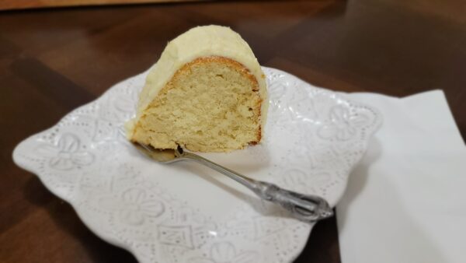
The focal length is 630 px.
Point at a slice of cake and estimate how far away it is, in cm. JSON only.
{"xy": [203, 94], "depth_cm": 46.6}
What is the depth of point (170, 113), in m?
0.477
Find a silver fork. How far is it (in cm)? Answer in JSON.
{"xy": [259, 187], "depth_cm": 45.8}
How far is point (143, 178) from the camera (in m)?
0.488
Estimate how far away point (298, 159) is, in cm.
50.2
